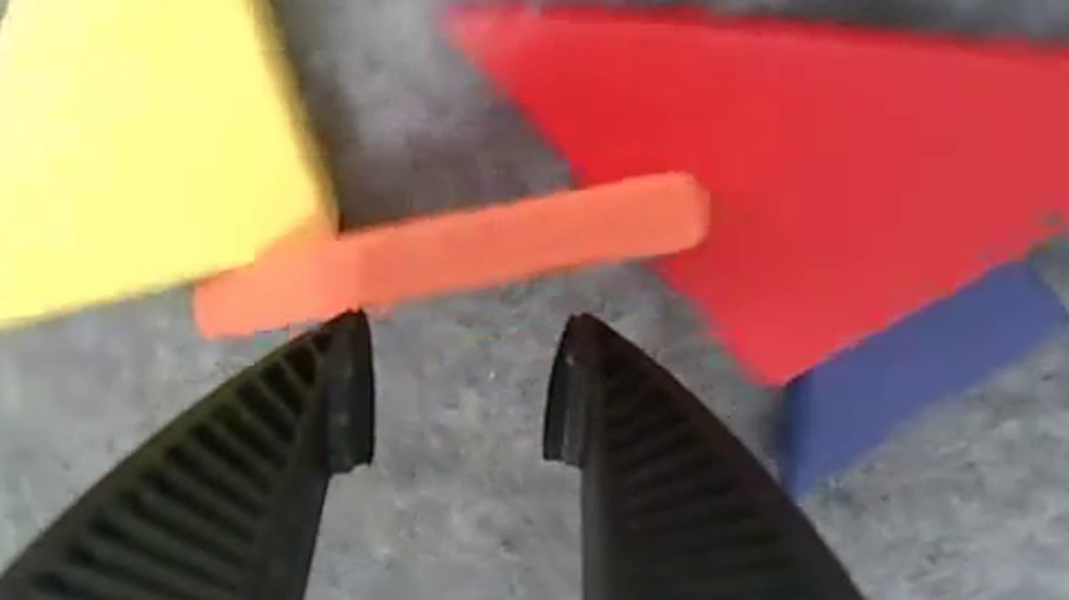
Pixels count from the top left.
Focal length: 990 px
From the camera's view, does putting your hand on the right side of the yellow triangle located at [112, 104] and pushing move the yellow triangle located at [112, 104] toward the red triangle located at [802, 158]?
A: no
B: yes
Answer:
A
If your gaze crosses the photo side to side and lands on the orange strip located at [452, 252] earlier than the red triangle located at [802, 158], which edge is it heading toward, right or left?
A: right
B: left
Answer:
A
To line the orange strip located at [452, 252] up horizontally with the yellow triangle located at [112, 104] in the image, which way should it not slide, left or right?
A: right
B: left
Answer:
A
